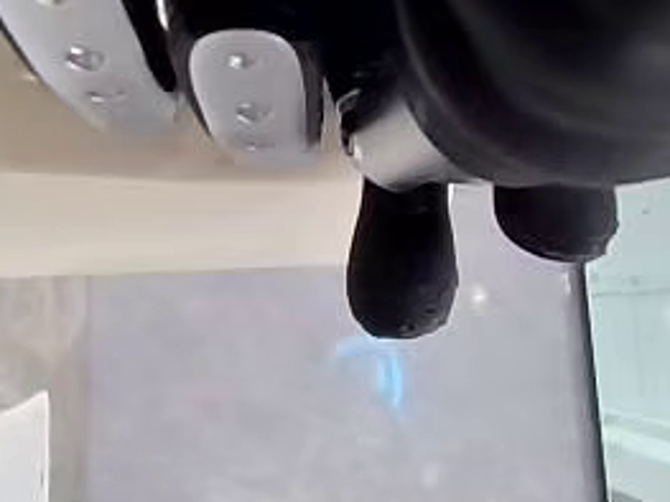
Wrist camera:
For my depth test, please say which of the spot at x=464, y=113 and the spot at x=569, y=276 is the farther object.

The spot at x=569, y=276

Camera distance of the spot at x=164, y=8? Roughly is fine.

10 cm

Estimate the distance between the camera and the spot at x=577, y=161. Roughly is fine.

8 cm

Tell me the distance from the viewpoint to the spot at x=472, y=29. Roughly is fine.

7 cm

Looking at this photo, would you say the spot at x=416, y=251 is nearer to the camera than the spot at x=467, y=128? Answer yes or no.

No

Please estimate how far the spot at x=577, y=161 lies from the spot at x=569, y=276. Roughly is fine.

46 cm

